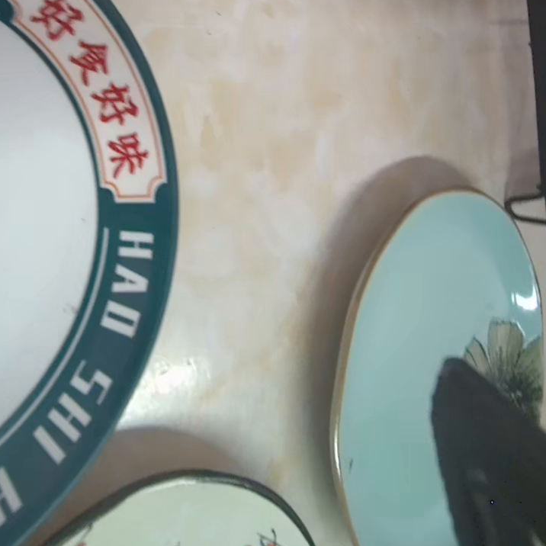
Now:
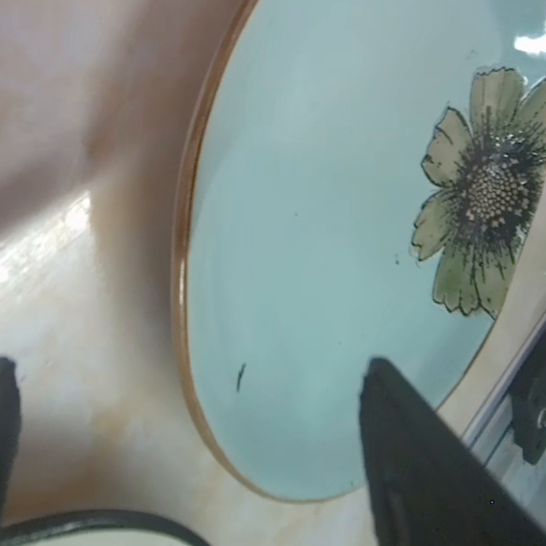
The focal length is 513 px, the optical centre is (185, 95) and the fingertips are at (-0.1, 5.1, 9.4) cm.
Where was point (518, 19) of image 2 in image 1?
[516, 290]
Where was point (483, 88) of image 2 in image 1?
[496, 333]
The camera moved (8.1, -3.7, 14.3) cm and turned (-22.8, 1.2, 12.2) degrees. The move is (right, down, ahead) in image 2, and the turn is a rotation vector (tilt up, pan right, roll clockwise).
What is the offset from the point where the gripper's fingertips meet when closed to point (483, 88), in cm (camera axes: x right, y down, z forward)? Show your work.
In image 1: (496, 333)
Lens distortion: small, but non-square pixels can throw off triangulation
Depth by eye ≈ 21.0 cm
Right of the camera = (x - centre x) * depth / focal length = (483 - 185) * 21.0 / 513 = 12.2 cm
Down from the camera = (y - centre y) * depth / focal length = (88 - 95) * 21.0 / 513 = -0.3 cm
Offset = (right, down, depth) - fingertips = (12.2, -0.3, 21.0) - (-0.1, 5.1, 9.4) = (12.3, -5.4, 11.6) cm
Between the fingers? no
